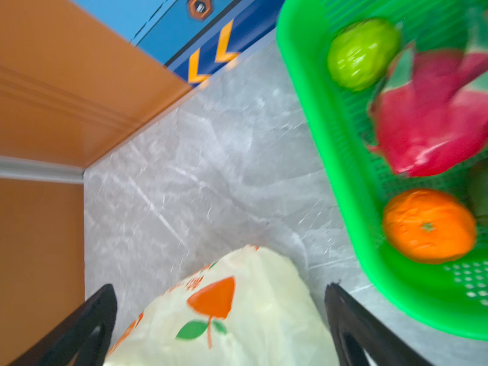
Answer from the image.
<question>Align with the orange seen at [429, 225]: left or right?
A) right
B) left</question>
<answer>A)</answer>
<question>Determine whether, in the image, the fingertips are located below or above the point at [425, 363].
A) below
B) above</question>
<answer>B)</answer>
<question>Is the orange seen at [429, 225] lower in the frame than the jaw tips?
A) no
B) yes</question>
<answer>A)</answer>
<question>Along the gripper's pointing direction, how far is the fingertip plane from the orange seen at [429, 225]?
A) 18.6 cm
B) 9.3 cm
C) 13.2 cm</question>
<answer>B)</answer>
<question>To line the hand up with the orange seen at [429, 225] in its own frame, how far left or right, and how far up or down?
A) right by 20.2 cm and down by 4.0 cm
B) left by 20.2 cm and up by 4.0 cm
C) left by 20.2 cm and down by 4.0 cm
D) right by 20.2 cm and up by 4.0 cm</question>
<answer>A)</answer>
